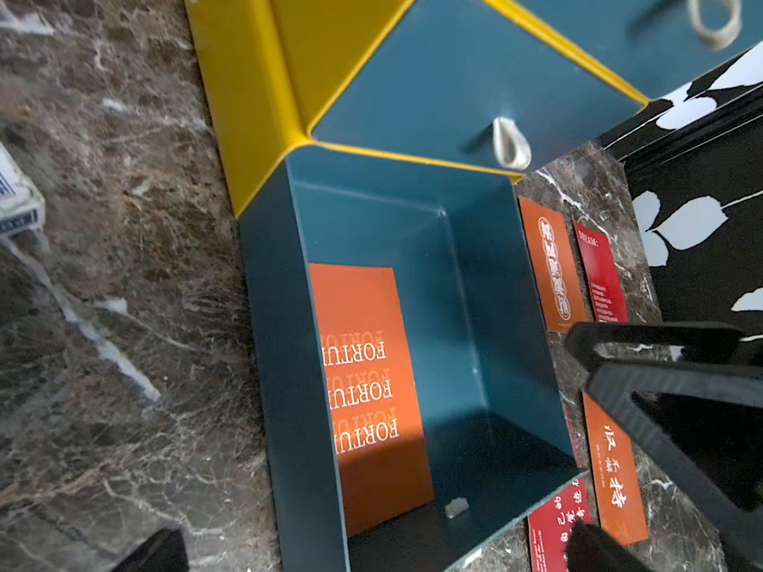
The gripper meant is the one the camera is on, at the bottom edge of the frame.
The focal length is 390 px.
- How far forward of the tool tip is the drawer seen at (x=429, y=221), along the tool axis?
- 23.5 cm.
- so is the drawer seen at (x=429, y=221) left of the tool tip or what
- No.
